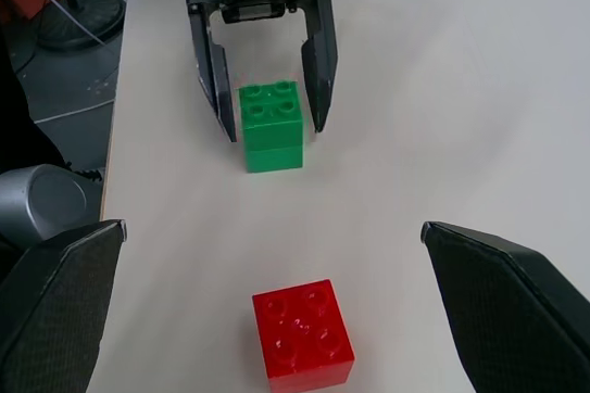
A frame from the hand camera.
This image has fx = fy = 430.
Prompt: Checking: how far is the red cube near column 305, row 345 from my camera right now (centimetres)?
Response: 15.1cm

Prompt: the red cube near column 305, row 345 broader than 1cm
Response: yes

